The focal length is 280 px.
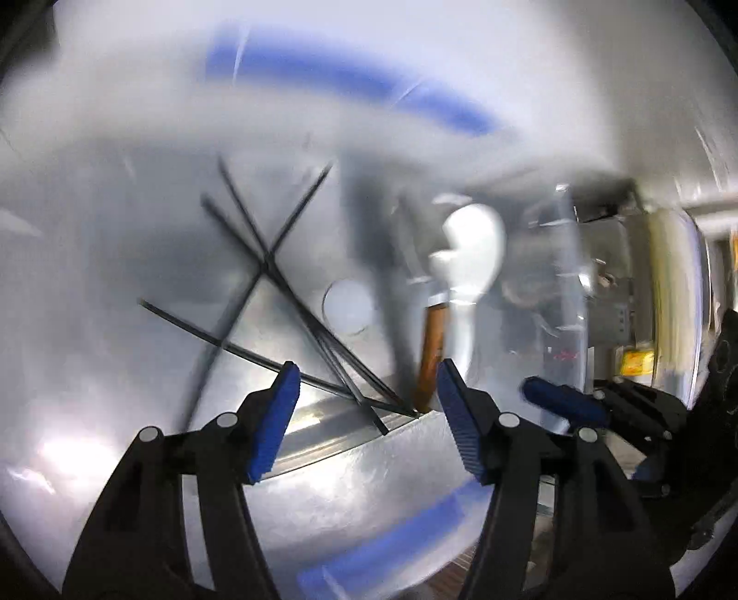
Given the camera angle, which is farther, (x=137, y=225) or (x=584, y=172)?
(x=584, y=172)

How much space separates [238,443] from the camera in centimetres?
7.0

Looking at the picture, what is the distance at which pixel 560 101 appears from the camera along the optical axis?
177 millimetres

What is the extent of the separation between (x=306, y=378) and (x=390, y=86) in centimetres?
24.6

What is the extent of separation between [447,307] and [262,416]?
0.189 metres

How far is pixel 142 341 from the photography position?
0.161m

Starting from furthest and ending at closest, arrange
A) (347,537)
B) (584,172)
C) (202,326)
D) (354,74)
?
1. (584,172)
2. (347,537)
3. (202,326)
4. (354,74)

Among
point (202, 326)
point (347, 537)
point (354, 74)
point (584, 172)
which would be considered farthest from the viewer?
point (584, 172)

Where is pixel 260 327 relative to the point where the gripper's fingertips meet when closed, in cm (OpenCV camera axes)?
(-8.5, -1.1, 8.3)

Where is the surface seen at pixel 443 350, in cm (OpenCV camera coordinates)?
(6.7, 4.6, 24.0)

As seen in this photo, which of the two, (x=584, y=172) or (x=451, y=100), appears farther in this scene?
(x=584, y=172)

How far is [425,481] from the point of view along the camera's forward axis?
0.958 ft

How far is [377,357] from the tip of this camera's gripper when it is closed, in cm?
14.2

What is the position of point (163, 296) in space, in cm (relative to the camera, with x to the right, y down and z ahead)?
(-15.3, -0.1, 17.3)

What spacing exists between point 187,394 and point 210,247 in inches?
4.55

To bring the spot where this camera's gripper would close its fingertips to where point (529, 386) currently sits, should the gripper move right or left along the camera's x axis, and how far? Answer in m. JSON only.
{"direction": "right", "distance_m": 0.095}

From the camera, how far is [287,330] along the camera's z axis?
0.741 ft

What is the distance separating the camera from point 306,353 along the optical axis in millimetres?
233

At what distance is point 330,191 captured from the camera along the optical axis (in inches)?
10.16

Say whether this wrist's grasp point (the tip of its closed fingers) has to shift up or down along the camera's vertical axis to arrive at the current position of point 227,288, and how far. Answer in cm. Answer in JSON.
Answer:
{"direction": "up", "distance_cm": 4.2}

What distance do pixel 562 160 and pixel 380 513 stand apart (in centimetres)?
50.6

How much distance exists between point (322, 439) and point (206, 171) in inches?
9.99

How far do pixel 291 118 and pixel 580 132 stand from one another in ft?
1.050

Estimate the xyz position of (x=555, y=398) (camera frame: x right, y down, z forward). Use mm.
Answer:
(106, 57, 128)

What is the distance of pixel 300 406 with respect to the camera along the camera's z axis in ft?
0.737

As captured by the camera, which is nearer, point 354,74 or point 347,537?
point 354,74

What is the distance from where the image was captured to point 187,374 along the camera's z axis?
0.178 metres
